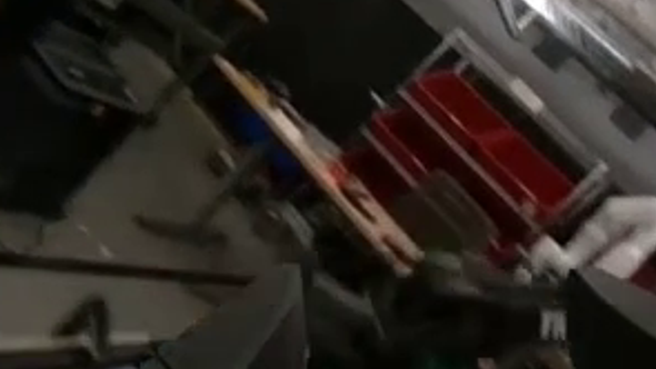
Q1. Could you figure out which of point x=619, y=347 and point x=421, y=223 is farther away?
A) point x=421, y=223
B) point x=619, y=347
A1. A

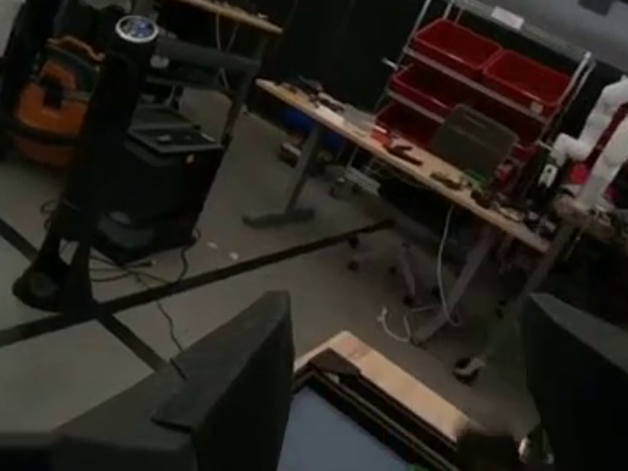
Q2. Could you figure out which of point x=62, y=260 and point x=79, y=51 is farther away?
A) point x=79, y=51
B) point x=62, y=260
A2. A

